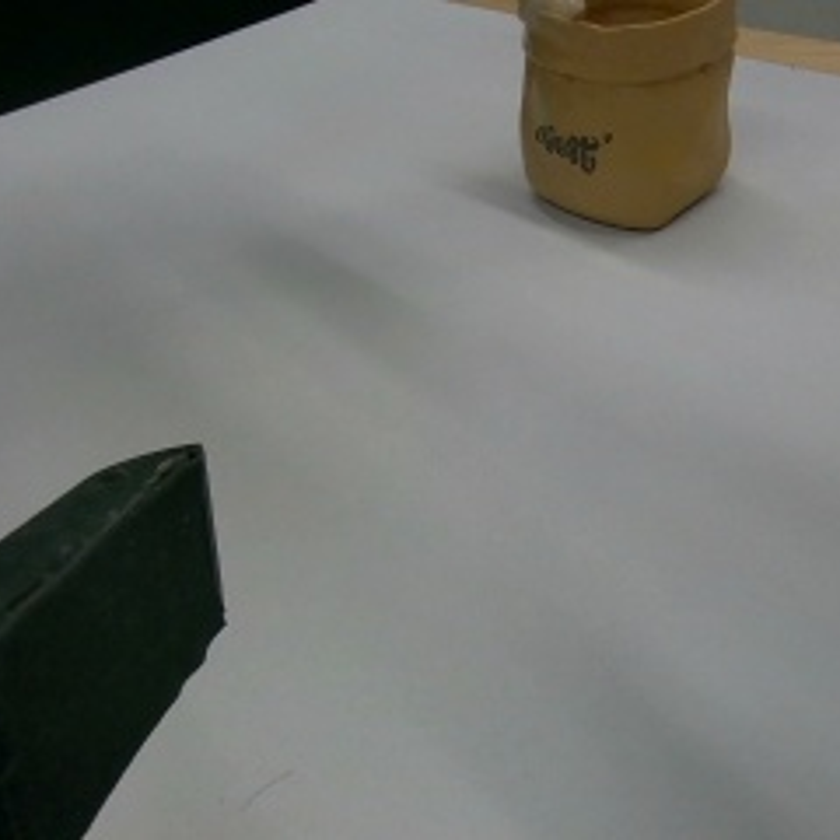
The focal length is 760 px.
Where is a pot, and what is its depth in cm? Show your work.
Pixel: (628, 134)
Edge pixels: (523, 115), (726, 115)
Apparent size = 726 − 523 = 203 px
Physical size ≈ 7.8 cm
Distance from the camera = focal length × physical size / apparent size = 760 × 7.8 / 203 = 29.2 cm
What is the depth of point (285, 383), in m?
0.26
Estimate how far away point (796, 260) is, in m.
0.27
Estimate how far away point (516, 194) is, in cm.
33.7
